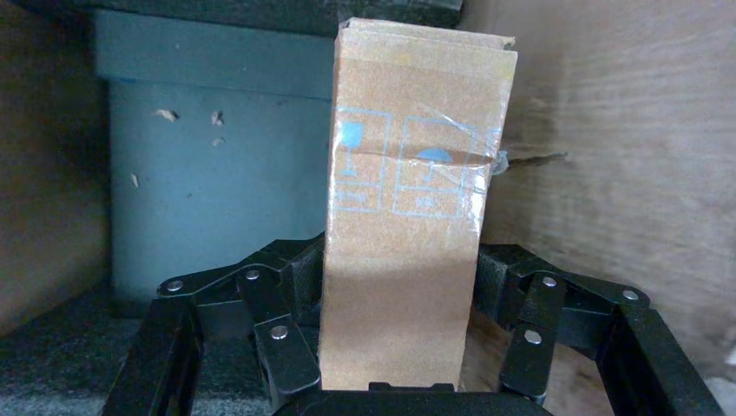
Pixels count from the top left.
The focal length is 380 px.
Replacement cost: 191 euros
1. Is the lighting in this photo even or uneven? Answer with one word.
Uneven
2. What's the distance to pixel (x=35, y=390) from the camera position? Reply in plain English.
Close to 21.5 centimetres.
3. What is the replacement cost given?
191 euros
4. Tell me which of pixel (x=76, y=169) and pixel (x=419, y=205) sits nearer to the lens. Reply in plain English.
pixel (x=419, y=205)
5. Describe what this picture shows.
A black two-fingered gripper is around a narrow brown cardboard box, with a flat blue-grey surface and a worn brown surface behind it.
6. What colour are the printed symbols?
The printed symbols are light blue.
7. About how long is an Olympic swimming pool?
An Olympic swimming pool is 50 metres long.
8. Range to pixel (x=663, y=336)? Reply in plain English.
Depth: 9.0 centimetres.
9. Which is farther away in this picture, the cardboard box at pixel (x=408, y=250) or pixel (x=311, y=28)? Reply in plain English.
My answer is pixel (x=311, y=28).
